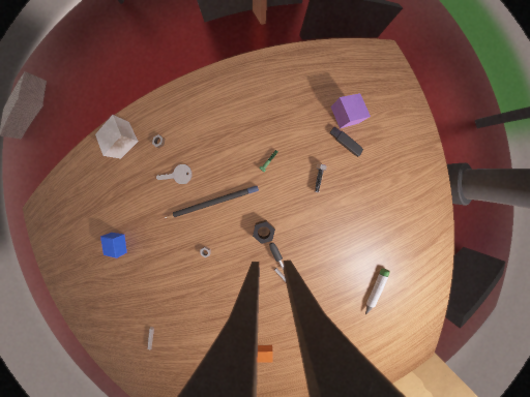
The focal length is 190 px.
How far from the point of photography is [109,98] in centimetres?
107.5

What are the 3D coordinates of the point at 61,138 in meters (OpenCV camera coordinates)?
(-2.054, -0.612, 1.070)

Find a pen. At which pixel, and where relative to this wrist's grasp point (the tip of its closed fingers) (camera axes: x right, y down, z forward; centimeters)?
[213,202], offset (-7.0, -4.3, 10.9)

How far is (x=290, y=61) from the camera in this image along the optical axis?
0.765 feet

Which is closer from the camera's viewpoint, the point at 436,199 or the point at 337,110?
the point at 337,110

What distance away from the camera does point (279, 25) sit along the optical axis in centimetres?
107.6

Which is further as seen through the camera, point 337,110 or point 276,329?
point 276,329

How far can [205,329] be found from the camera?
26.1cm

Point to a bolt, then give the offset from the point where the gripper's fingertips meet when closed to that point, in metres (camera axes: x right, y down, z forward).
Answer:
(268, 161), offset (0.000, -0.093, 0.108)

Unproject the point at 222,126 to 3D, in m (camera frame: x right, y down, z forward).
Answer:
(-0.057, -0.096, 0.239)

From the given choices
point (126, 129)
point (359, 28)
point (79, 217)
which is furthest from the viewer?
point (359, 28)

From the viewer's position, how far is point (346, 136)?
0.772ft

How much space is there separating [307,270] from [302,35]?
5.081 feet

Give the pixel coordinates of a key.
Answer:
(178, 175)

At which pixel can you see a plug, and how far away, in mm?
(276,253), 243 mm

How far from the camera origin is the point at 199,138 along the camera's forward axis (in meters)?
0.239

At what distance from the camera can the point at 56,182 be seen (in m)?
0.232

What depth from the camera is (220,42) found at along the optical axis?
1.078m

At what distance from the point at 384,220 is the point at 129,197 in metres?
0.392

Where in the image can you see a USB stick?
(347, 142)

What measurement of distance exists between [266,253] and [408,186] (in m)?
0.251

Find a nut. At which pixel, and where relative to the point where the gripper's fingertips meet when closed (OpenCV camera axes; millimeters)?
[264,237], offset (-5, 4, 112)

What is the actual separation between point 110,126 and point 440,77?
2.602 meters
